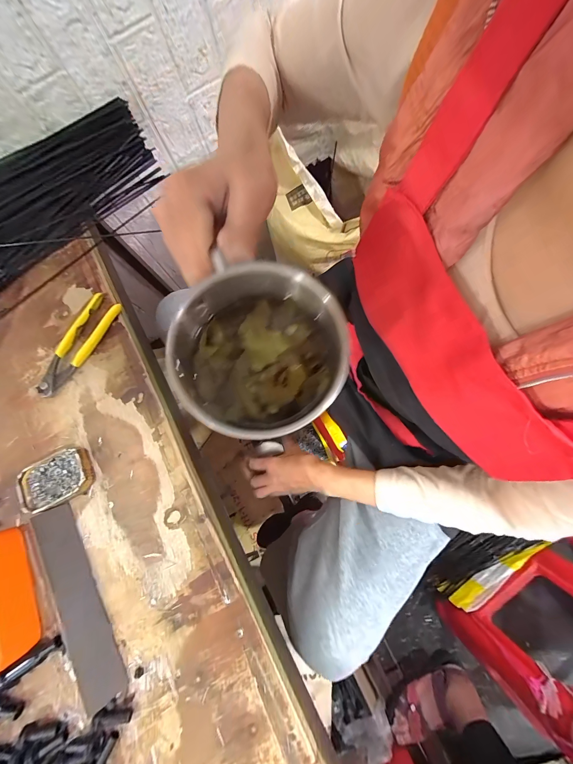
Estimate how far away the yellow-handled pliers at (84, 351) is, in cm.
39.1
